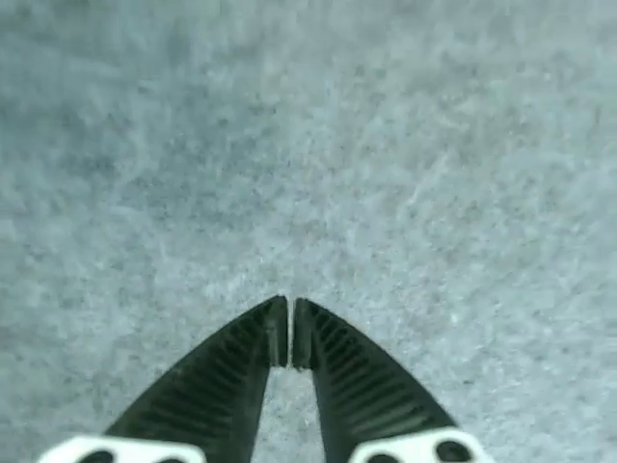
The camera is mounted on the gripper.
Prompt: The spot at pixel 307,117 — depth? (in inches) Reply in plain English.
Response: Seen from the camera, the spot at pixel 307,117 lies at a depth of 5.6 in.

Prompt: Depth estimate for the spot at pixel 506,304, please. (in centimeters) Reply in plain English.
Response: The spot at pixel 506,304 lies at roughly 16.4 cm from the camera.

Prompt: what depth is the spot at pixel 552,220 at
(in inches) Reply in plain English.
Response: The distance between the lens and the spot at pixel 552,220 is 6.2 in.

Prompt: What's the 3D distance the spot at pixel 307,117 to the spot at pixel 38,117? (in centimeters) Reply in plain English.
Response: The direct distance between the spot at pixel 307,117 and the spot at pixel 38,117 works out to 8.4 cm.

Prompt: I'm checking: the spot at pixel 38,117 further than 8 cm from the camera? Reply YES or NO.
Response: YES

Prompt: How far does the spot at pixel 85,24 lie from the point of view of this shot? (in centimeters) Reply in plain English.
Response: From the lens, the spot at pixel 85,24 is about 13.3 cm away.

